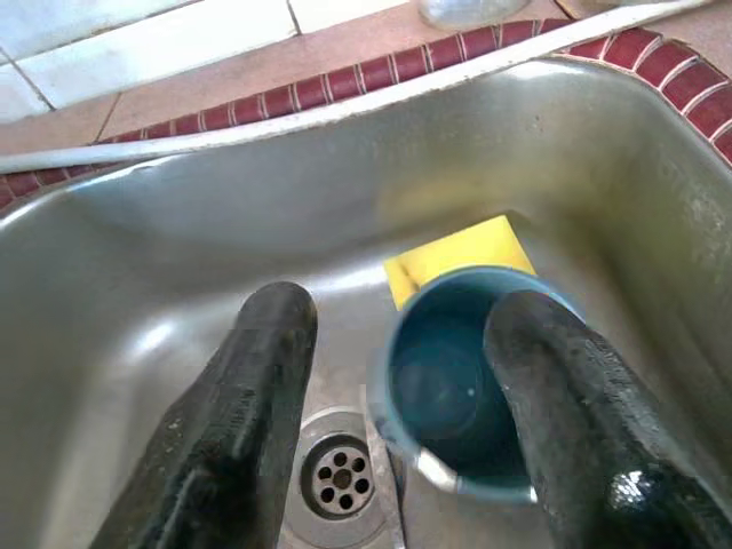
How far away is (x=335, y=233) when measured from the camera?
327mm

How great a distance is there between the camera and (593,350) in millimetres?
73

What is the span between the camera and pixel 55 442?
30.6 centimetres

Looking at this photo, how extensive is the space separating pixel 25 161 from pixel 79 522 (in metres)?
0.232

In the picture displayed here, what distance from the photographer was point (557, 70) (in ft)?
0.748

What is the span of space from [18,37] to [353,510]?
37.0 cm

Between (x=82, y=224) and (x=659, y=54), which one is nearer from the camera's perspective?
(x=659, y=54)

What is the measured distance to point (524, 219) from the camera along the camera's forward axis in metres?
0.319

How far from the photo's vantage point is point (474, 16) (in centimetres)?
24.5

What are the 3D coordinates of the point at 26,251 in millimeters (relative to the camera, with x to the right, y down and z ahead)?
(-214, -14, 287)

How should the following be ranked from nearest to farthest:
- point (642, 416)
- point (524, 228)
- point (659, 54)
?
point (642, 416) < point (659, 54) < point (524, 228)

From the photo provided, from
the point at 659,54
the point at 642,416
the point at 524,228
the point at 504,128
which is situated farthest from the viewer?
the point at 524,228

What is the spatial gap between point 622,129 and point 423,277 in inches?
5.82

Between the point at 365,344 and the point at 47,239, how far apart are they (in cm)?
22.0

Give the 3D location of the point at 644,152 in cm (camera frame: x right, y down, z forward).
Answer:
(12.8, -5.6, 20.9)

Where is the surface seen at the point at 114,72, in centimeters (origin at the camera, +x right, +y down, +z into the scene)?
(-17.6, -14.0, 31.7)

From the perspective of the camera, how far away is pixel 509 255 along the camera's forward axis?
30.8cm

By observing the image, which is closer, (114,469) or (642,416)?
(642,416)

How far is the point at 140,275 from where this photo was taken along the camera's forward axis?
1.091ft

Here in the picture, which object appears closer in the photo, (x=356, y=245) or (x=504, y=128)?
(x=504, y=128)

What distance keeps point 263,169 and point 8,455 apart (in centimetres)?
23.3

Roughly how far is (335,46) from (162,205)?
14.7 cm

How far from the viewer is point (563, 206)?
297mm
